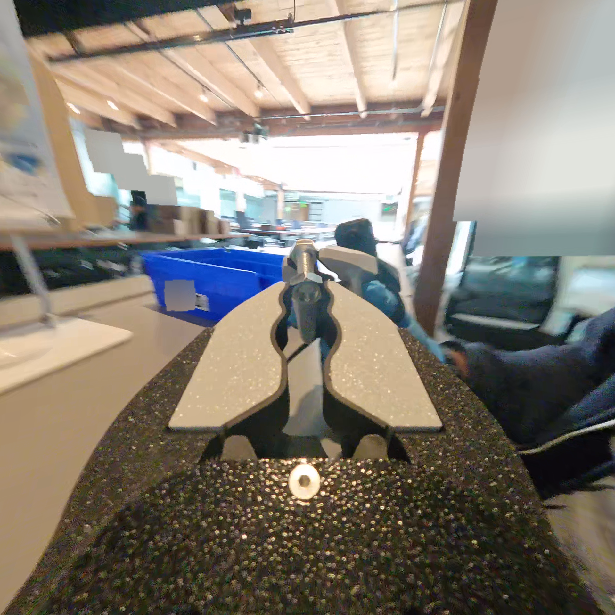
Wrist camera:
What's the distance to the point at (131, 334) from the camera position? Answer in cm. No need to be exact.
The depth is 39 centimeters.
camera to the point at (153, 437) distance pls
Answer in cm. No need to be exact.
Its depth is about 6 centimeters.
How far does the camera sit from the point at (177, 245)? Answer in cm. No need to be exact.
The point at (177, 245) sits about 249 centimeters away.
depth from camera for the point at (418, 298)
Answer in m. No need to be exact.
It's about 1.77 meters away.
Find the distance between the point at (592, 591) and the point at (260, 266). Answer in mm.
Around 601 millimeters, point to point.
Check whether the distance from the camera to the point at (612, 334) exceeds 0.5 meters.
no
